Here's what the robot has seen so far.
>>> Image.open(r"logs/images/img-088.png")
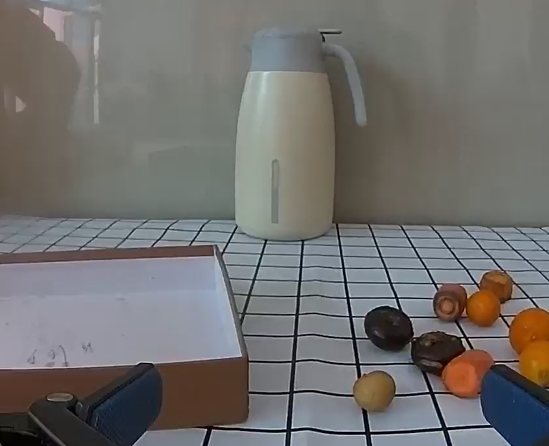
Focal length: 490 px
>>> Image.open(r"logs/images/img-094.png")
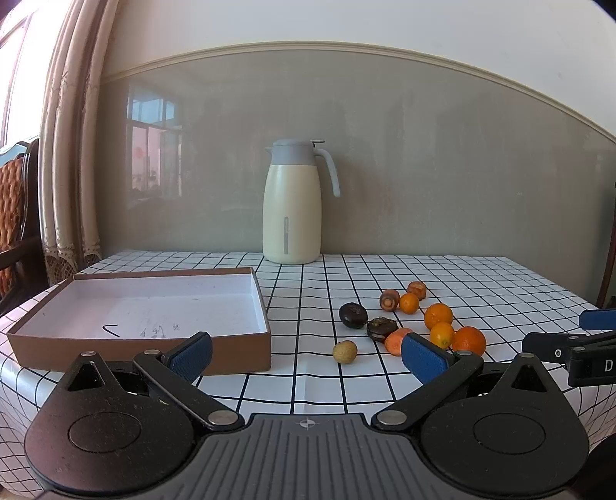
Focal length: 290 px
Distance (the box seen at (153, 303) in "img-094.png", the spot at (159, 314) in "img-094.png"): 4 cm
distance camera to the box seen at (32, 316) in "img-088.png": 39 cm
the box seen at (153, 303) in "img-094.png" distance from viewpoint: 40 cm
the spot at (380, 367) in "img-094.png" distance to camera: 29 cm
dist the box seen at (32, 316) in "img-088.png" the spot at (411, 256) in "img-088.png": 43 cm
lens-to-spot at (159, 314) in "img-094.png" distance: 37 cm
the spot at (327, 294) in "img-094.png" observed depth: 48 cm
